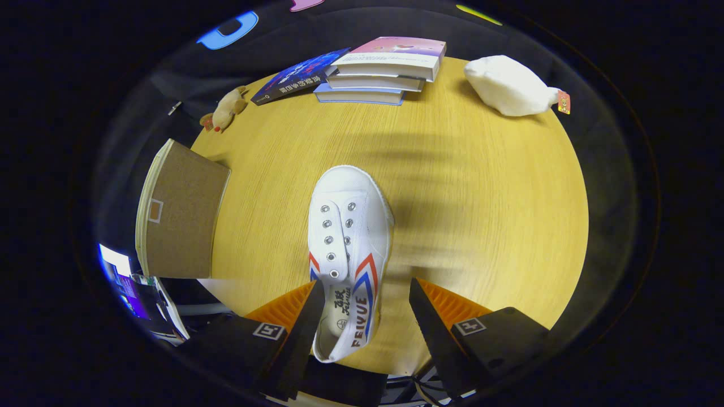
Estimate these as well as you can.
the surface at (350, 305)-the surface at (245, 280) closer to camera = the surface at (350, 305)
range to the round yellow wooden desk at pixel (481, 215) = 0.198 m
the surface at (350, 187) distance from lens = 0.199 m
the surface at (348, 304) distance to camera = 0.156 m
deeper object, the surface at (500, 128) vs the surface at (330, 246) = the surface at (500, 128)
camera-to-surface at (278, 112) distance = 0.341 m
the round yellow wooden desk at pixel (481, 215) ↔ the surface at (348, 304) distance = 0.190 m
